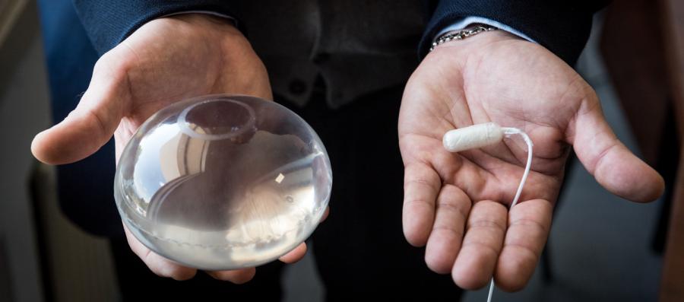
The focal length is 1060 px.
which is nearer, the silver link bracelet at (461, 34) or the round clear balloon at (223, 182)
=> The round clear balloon
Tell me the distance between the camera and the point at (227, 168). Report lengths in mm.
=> 510 millimetres
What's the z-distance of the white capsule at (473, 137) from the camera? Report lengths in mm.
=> 550 millimetres
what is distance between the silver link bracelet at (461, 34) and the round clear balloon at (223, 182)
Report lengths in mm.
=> 182 millimetres
